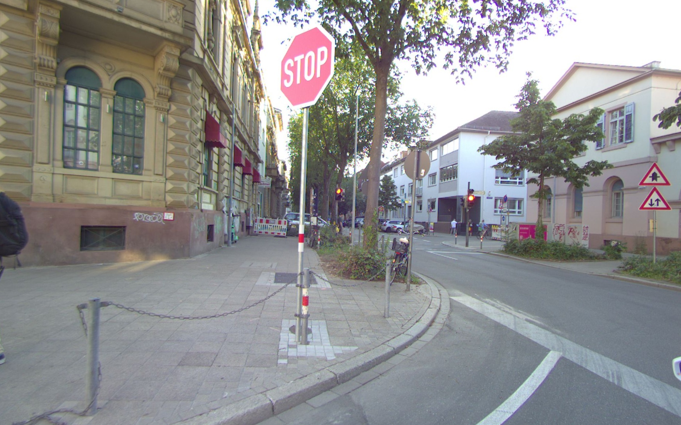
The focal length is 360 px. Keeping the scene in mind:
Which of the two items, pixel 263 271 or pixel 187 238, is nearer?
pixel 263 271

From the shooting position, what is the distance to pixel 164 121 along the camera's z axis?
9.21 metres

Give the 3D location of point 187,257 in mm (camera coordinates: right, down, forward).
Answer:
(-3963, 1126, 9330)

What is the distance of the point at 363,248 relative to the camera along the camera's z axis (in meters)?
8.48

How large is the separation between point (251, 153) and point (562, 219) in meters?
20.4

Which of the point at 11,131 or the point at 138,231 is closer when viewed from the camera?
the point at 11,131

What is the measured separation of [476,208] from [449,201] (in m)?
5.09

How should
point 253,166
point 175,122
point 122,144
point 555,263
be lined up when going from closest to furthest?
point 122,144 < point 175,122 < point 555,263 < point 253,166

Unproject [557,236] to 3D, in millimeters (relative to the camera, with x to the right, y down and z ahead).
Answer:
(11954, 1275, 19847)

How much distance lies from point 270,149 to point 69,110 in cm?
3500

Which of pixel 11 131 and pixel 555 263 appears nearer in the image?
pixel 11 131

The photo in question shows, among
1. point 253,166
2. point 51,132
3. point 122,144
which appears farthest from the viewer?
point 253,166

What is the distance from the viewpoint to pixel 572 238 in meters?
18.5

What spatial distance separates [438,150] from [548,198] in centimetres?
1983

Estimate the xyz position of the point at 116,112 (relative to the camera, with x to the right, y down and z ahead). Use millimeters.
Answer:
(-5354, -2297, 8651)

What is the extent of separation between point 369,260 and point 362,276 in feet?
1.33

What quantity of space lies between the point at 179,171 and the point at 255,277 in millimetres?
3861

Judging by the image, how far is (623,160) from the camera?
1877 centimetres

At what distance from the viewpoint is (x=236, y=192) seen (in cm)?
1894

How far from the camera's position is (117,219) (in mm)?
8429

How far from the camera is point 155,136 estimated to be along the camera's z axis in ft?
29.5

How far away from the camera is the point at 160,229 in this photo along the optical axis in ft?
29.8

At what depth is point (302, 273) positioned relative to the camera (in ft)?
26.6
